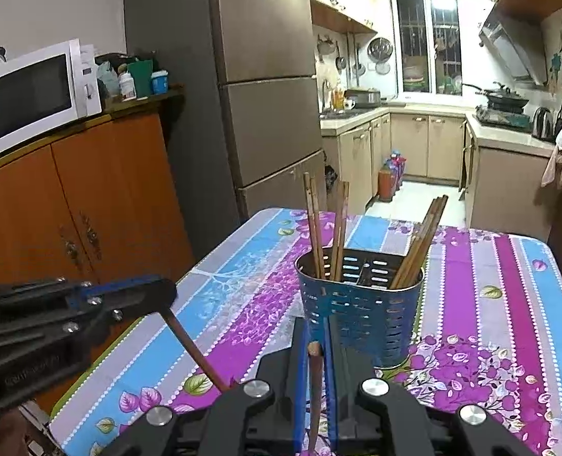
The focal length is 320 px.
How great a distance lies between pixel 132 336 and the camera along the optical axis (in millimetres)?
504

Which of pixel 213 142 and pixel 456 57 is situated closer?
pixel 213 142

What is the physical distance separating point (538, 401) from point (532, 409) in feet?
0.058

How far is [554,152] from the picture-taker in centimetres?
105.1

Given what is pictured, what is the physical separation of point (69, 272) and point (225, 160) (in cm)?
62.3

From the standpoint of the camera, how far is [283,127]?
1163mm

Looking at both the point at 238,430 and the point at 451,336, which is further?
the point at 451,336

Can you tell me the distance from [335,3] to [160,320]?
7.685ft

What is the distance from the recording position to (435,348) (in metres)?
0.386

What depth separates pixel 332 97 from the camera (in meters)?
2.864

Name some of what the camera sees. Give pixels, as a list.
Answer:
- lighter brown chopstick (314, 405)

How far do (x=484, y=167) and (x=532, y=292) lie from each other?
1.225 m

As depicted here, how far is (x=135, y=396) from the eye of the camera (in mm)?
385

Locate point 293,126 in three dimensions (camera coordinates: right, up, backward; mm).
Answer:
(44, 408, -1214)

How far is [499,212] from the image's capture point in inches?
56.99

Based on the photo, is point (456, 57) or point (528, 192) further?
point (456, 57)

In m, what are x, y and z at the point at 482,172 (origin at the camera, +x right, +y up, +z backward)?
(1.064, 0.319, -1.411)

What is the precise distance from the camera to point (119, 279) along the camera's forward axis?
93.7 centimetres
